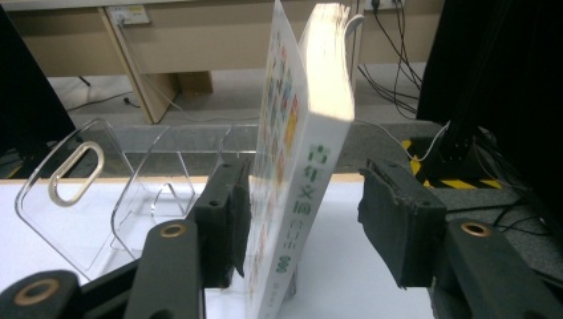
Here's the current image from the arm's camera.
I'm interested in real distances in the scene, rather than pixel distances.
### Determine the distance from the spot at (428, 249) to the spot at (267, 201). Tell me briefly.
About 0.14 metres.

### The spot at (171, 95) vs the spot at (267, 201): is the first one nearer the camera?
no

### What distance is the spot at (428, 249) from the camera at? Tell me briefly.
0.07 metres.

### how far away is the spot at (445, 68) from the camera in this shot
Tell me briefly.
Close to 1.18 metres.

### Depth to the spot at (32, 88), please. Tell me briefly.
Looks like 1.26 metres.

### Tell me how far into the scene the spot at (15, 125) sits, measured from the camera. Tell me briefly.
1.31 metres, roughly.

